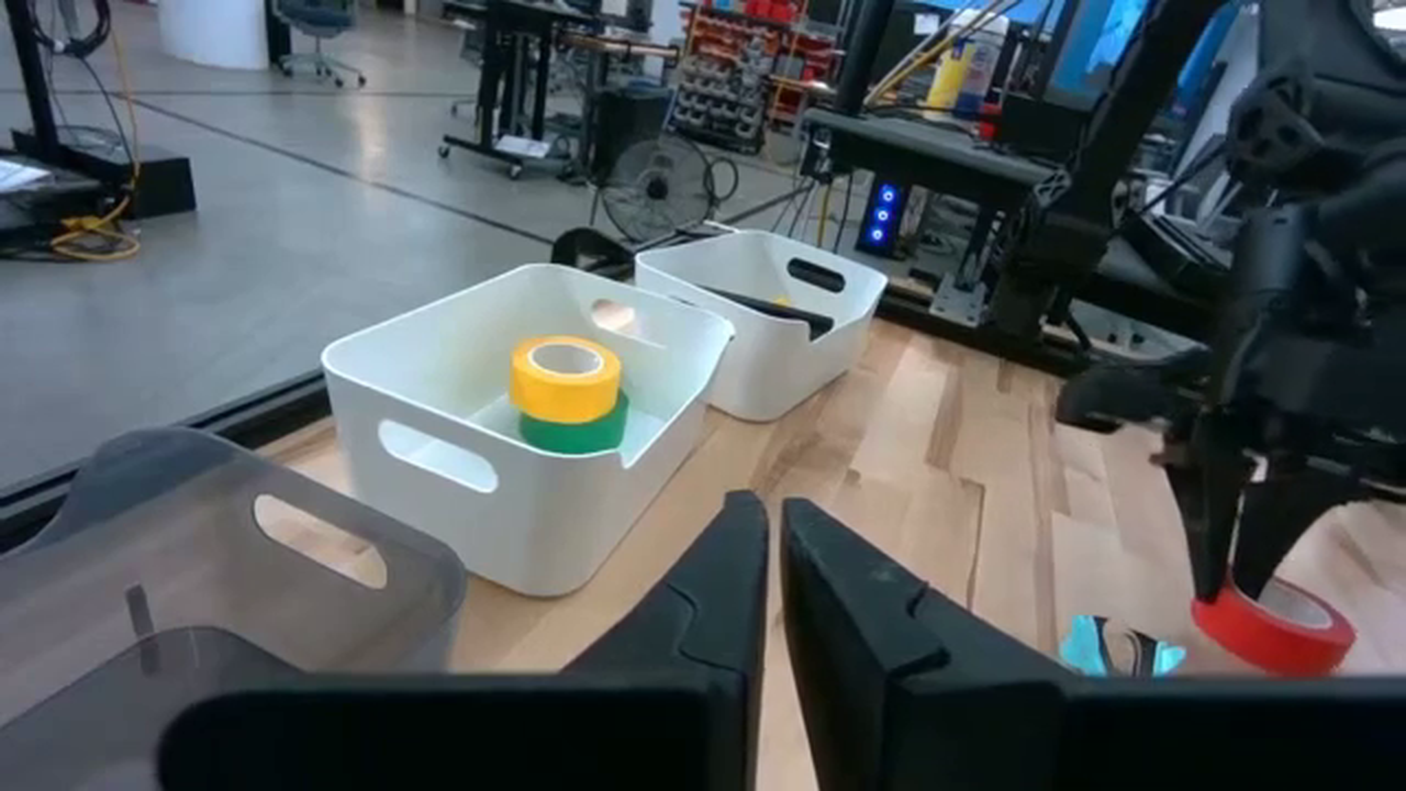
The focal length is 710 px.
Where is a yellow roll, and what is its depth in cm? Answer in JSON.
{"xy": [563, 385], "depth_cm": 38.1}
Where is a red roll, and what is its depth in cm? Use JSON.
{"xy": [1286, 633], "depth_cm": 31.7}
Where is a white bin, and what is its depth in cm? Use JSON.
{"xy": [778, 363], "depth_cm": 47.9}
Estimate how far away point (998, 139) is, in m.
1.18
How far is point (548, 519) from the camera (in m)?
0.29
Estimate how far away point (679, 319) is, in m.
0.45
